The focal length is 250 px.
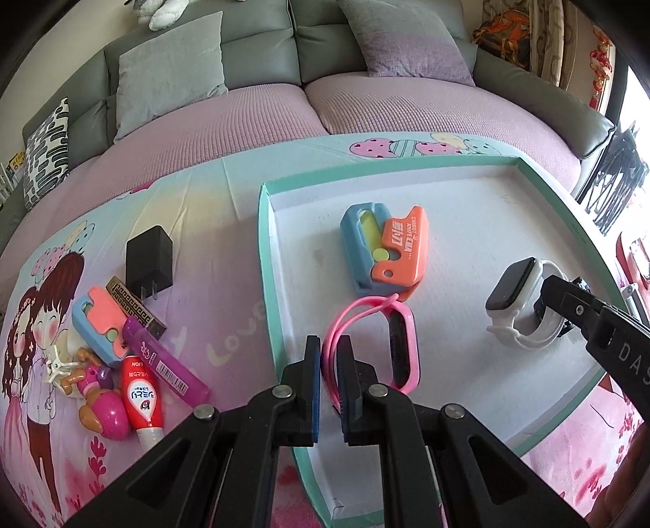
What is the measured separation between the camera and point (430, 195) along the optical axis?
0.205 metres

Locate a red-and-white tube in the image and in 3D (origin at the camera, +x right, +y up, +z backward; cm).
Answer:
(142,398), at (-11.9, -7.8, -11.8)

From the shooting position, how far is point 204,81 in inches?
19.26

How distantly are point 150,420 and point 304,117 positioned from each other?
0.489 m

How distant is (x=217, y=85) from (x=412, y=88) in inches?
21.38

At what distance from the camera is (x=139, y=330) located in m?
0.134

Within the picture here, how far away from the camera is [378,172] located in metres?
0.199

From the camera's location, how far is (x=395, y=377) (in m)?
0.114

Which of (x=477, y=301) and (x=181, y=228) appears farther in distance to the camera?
(x=181, y=228)

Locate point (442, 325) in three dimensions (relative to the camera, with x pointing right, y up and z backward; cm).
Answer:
(7.5, -2.9, -14.3)

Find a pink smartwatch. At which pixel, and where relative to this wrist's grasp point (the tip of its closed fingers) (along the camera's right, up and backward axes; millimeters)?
(400,345), offset (38, 2, 15)

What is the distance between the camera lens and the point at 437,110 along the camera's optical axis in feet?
1.184

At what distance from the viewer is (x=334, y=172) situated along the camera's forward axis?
0.633 feet

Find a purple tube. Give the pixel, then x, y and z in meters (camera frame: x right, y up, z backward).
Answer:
[167, 366], at (-0.099, -0.054, -0.128)

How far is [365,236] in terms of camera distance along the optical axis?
163 mm

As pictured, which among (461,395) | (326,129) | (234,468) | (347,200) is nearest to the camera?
(234,468)

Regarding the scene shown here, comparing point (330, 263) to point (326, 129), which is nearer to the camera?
point (330, 263)

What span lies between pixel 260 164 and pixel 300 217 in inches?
4.58

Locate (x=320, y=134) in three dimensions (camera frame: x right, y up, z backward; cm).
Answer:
(-0.6, 24.5, -36.9)

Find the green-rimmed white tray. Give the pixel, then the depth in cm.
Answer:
(266, 260), 15.0 cm

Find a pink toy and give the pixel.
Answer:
(106, 414)

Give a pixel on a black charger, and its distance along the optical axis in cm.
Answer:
(148, 260), 16.6 cm

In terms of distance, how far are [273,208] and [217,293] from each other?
3.36 inches
